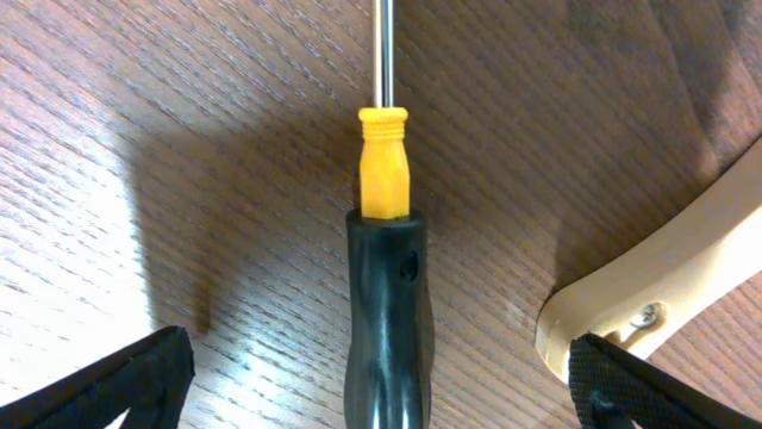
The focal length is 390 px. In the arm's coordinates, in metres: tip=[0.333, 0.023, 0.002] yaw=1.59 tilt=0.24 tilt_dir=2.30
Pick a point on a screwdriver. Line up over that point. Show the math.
Screwdriver: at (387, 389)
Going straight down, the gripper lands at: (379, 352)
Offset right in the image: about 0.001 m
Offset up in the image: about -0.006 m
Image right, in the arm's axes = (cos(yaw), sin(yaw)) = (cos(1.59), sin(1.59)) = (-0.019, 1.000)
Image up, in the arm's axes = (-sin(yaw), cos(yaw)) = (-1.000, -0.019)
Move = offset right * image right + offset up * image up = 0.001 * (-0.019, 1.000) + (-0.006) * (-1.000, -0.019) = (0.006, 0.001) m
Goal = tip + move = (0.333, 0.023) + (0.006, 0.001) = (0.339, 0.024) m
Distance to move = sqrt(0.006^2 + 0.001^2) = 0.006 m
Lined up before moving (within 0.02 m)? 0.006 < 0.02, so yes
